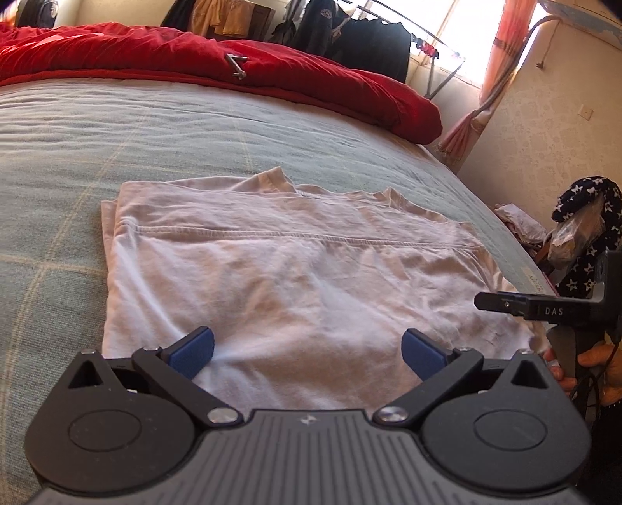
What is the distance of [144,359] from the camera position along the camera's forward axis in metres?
0.080

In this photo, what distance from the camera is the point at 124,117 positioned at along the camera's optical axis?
1.065ft

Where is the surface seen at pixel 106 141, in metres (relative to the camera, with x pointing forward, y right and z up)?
(0.261, -0.240, 0.143)

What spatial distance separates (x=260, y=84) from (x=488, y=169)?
5.448 ft

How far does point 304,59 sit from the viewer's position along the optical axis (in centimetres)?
70.7

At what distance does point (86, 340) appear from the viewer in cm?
11.4

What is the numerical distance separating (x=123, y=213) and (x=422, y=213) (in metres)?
0.359

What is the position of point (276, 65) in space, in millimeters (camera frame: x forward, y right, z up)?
(635, -82, 517)

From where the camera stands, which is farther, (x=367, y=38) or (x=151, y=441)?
(x=367, y=38)

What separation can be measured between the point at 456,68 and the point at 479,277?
2344mm

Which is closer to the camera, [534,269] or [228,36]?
[534,269]

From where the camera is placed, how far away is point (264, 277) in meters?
0.179

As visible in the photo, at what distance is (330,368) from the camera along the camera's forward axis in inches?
5.88

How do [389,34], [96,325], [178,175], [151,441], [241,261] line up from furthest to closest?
1. [389,34]
2. [178,175]
3. [241,261]
4. [96,325]
5. [151,441]

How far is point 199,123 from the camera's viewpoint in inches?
15.05

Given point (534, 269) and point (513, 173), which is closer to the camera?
point (534, 269)

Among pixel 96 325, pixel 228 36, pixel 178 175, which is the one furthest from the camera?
pixel 228 36

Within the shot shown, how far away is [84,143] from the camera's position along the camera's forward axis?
0.796 ft

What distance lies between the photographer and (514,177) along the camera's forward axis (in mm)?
1430

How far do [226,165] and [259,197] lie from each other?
75 millimetres

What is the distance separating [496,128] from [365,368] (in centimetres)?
208.8

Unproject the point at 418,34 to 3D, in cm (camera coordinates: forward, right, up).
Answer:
(180.9, 96.4, 198.3)

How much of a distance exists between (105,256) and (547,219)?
1.872 metres
